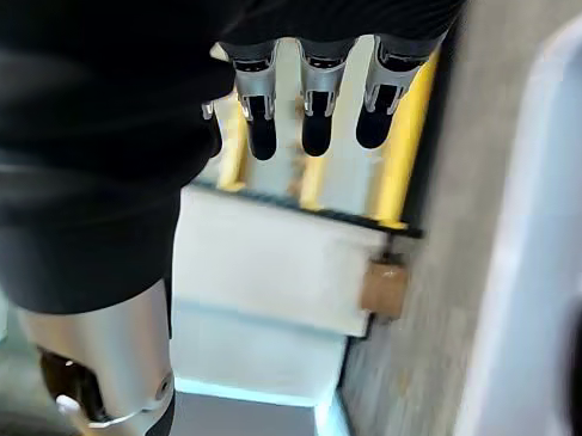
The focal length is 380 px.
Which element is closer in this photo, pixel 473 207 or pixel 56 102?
pixel 56 102

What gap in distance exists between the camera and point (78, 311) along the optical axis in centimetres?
6.5

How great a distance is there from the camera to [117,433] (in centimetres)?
8.3

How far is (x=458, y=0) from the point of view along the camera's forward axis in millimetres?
83

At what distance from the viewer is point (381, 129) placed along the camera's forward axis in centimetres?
17.0

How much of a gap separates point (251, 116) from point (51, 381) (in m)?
0.122

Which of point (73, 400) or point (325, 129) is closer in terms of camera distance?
point (73, 400)

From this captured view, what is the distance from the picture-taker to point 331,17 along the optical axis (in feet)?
0.269

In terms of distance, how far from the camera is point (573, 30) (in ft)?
1.008

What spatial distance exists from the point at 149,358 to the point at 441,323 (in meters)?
1.137

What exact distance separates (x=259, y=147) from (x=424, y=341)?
1132 mm

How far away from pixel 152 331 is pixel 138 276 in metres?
0.015

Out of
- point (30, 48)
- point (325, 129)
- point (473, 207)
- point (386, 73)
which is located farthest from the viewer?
point (473, 207)

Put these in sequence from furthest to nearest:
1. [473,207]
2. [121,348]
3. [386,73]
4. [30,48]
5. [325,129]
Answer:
[473,207]
[325,129]
[386,73]
[121,348]
[30,48]

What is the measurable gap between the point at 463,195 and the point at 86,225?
3.612ft

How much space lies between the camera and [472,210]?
99.6 cm

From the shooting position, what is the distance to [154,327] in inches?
2.99

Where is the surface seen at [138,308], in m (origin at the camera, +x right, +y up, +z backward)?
(-0.028, -0.017, -0.070)

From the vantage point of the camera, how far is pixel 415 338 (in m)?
1.194

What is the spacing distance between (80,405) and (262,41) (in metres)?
0.091

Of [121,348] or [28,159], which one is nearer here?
[28,159]

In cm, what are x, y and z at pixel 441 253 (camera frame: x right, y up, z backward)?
(44.1, -10.5, -110.1)

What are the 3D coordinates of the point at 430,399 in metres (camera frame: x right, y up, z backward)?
(0.407, -0.529, -1.102)
